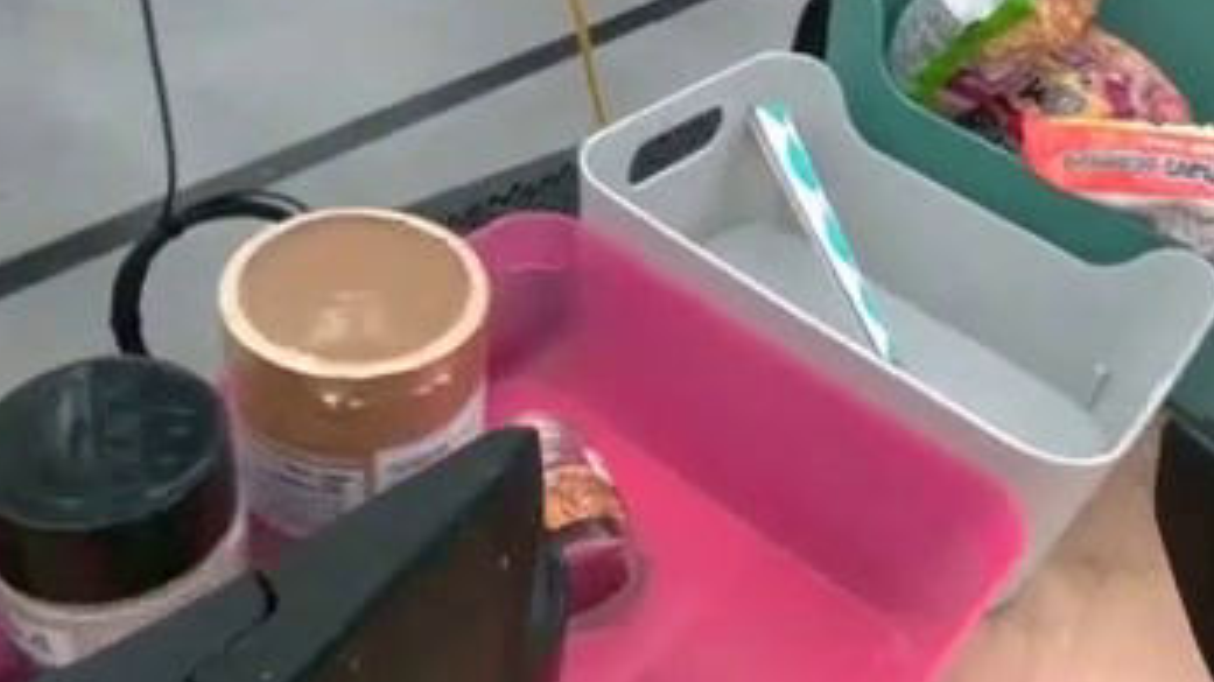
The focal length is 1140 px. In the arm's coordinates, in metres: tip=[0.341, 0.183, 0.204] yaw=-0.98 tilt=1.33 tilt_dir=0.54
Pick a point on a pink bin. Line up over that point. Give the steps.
Pink bin: pixel (764, 547)
Going straight down, the gripper lands: below the picture
Error right in the picture ≈ 0.037 m
Error up in the picture ≈ 0.167 m
Picture right, in the arm's axes = (cos(yaw), sin(yaw)) = (cos(-0.98), sin(-0.98)) = (0.557, -0.830)
Picture up, in the arm's axes = (-sin(yaw), cos(yaw)) = (0.830, 0.557)
Move = error right × picture right + error up × picture up = 0.037 × (0.557, -0.830) + 0.167 × (0.830, 0.557) = (0.159, 0.062) m
Goal = tip + move = (0.341, 0.183) + (0.159, 0.062) = (0.500, 0.245) m
Length of the move = √(0.159² + 0.062²) = 0.171 m
Already lined up (within 0.02 m)? 0.171 ≥ 0.02, so no
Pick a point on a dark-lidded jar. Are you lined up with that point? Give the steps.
Dark-lidded jar: pixel (110, 491)
Going straight down, the gripper lands: below the picture
Error right in the picture ≈ -0.106 m
Error up in the picture ≈ 0.063 m
Picture right, in the arm's axes = (cos(yaw), sin(yaw)) = (cos(-0.98), sin(-0.98)) = (0.557, -0.830)
Picture up, in the arm's axes = (-sin(yaw), cos(yaw)) = (0.830, 0.557)
Move = error right × picture right + error up × picture up = -0.106 × (0.557, -0.830) + 0.063 × (0.830, 0.557) = (-0.007, 0.123) m
Goal = tip + move = (0.341, 0.183) + (-0.007, 0.123) = (0.334, 0.306) m
Length of the move = √((-0.007)² + 0.123²) = 0.123 m
Lined up (within 0.02 m)? 0.123 ≥ 0.02, so no
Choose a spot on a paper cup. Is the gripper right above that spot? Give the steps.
Paper cup: pixel (355, 334)
Going straight down, the gripper lands: below the picture
Error right in the picture ≈ -0.079 m
Error up in the picture ≈ 0.123 m
Picture right, in the arm's axes = (cos(yaw), sin(yaw)) = (cos(-0.98), sin(-0.98)) = (0.557, -0.830)
Picture up, in the arm's axes = (-sin(yaw), cos(yaw)) = (0.830, 0.557)
Move = error right × picture right + error up × picture up = -0.079 × (0.557, -0.830) + 0.123 × (0.830, 0.557) = (0.058, 0.134) m
Goal = tip + move = (0.341, 0.183) + (0.058, 0.134) = (0.399, 0.317) m
Length of the move = √(0.058² + 0.134²) = 0.146 m
Lined up (within 0.02 m)? 0.146 ≥ 0.02, so no
